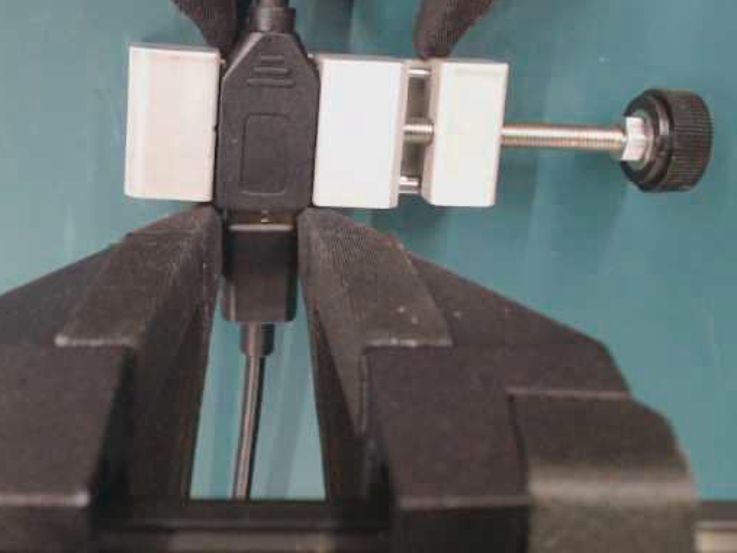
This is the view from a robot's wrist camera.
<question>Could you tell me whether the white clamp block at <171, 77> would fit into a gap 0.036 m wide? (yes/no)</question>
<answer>yes</answer>
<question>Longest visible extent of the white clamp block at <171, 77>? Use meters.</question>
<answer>0.025</answer>
